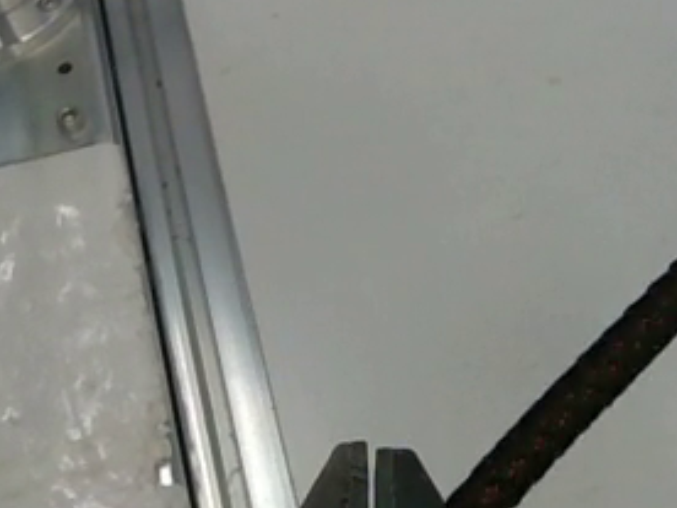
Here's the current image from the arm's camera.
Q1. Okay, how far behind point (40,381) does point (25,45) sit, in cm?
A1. 6.1

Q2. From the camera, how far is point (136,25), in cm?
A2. 43.5

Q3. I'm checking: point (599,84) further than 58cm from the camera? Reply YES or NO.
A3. NO

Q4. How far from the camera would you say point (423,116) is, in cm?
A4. 40.5

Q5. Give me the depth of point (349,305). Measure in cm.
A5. 36.7

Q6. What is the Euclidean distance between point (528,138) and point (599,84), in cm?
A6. 4.1

